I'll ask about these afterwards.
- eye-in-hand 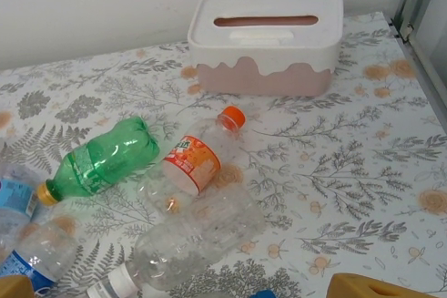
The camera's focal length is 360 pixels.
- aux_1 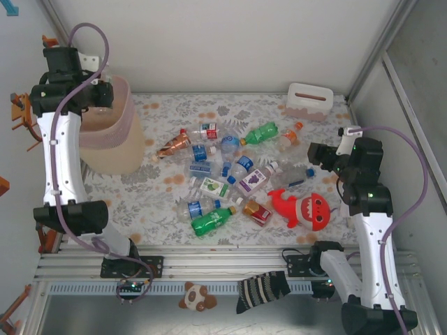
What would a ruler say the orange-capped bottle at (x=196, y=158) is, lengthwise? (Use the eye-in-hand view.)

~15.6 centimetres

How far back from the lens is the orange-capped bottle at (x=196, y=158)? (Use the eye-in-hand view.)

~39.3 centimetres

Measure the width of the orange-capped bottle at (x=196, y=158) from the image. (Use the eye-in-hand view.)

~5.3 centimetres

